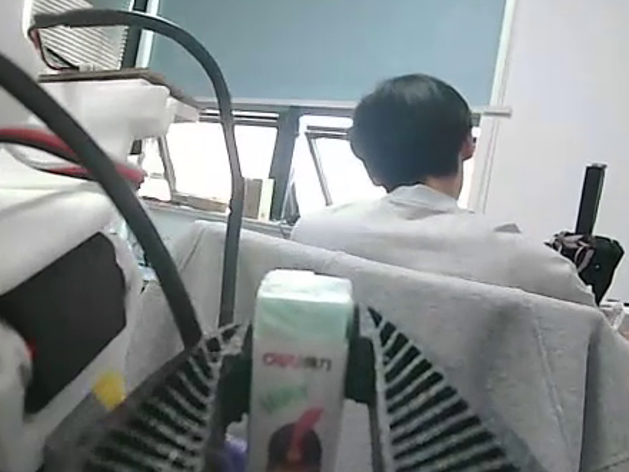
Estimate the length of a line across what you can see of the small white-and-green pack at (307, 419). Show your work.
Physical span ≈ 1.8 cm
Opposite edges: (249, 416), (340, 422)
Span in pixels = √((340 - 249)² + (422 - 416)²) = 91 px
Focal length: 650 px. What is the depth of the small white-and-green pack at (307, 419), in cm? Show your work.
Depth = focal length · physical span / span in pixels = 650 · 1.8 / 91 = 12.9 cm
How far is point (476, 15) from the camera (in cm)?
206.4
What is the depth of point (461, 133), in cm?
82.8
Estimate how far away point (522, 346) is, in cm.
48.4
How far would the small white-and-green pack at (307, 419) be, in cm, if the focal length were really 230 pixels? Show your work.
Depth = focal length · physical span / span in pixels = 230 · 1.8 / 91 = 4.5 cm
